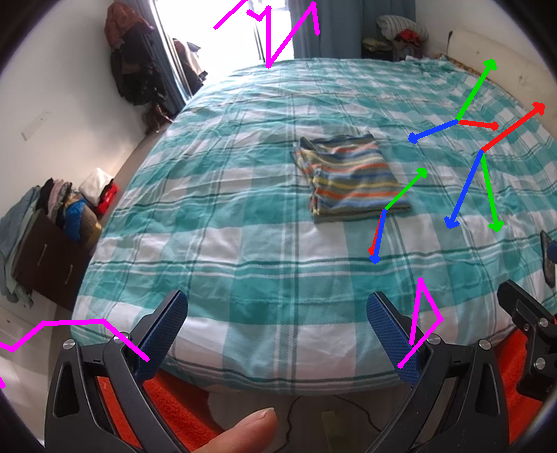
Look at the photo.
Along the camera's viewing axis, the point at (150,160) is 61.7 cm out.
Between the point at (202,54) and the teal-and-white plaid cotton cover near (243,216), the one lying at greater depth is the point at (202,54).
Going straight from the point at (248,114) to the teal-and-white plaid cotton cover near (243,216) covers 47.0 cm.
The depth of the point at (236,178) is 46.5 cm.
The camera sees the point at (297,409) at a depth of 53.0 cm.
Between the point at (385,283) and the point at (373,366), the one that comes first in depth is the point at (373,366).
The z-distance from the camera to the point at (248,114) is 66.8 cm.
